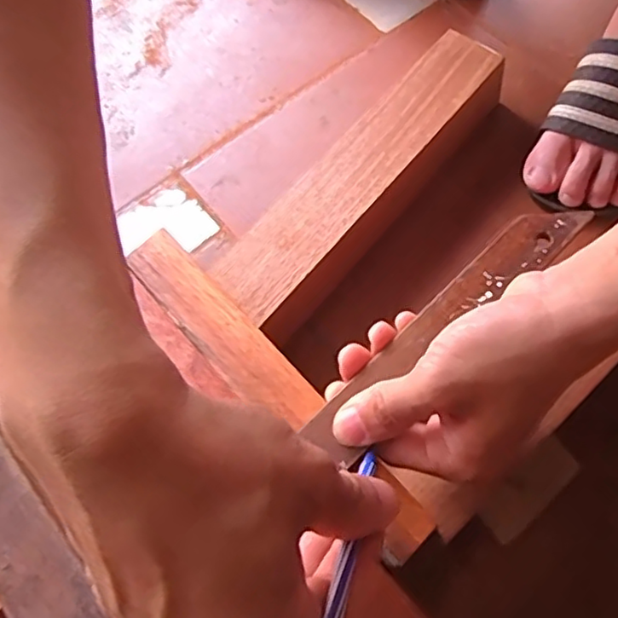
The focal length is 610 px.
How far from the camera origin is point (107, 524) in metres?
0.189

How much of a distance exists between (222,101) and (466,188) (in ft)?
0.776

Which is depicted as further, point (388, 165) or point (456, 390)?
point (388, 165)

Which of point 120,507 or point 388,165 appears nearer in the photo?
point 120,507

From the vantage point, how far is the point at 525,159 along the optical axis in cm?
44.9

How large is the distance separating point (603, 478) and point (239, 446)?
278 millimetres

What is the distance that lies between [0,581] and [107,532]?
14.7 centimetres

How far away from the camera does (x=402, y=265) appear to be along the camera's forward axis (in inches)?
17.94

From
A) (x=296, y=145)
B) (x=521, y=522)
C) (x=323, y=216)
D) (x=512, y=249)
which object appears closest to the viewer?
(x=512, y=249)

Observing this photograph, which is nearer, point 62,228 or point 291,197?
point 62,228

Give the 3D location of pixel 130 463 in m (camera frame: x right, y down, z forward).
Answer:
(-0.046, 0.039, 0.183)

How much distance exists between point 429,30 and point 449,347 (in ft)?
1.297

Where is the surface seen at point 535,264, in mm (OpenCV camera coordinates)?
(124, -25, 319)

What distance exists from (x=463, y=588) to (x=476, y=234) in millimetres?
233

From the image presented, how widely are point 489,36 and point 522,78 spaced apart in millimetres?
60

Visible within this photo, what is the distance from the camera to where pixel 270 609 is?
20.1cm

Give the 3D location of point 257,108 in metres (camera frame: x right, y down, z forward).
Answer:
(-0.043, -0.180, 0.538)

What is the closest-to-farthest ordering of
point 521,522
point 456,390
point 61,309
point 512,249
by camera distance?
point 61,309 < point 456,390 < point 512,249 < point 521,522

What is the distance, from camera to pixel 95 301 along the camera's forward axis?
0.184 metres

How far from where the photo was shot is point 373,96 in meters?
0.527

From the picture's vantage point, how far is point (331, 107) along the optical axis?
0.529 m

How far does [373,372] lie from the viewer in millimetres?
317

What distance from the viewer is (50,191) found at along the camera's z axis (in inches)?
7.27
